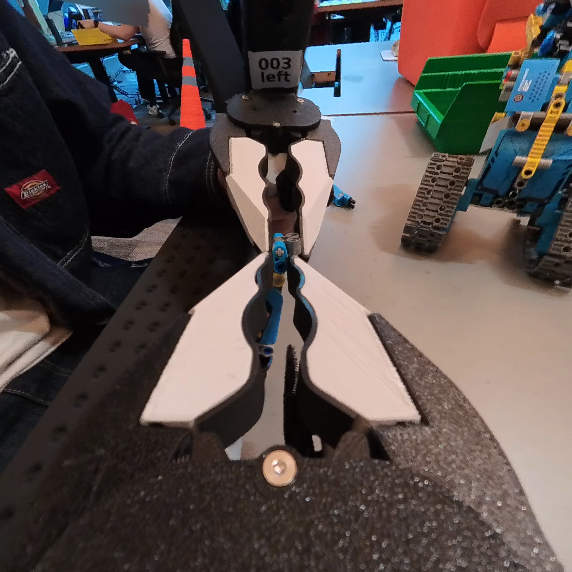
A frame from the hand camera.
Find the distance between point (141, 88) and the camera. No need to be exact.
299 centimeters
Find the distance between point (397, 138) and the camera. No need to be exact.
54 centimeters
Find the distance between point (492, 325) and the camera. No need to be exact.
24 centimeters
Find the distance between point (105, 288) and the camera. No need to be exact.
38 centimeters
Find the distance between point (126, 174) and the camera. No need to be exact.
34 centimeters
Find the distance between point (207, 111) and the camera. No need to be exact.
312 centimeters
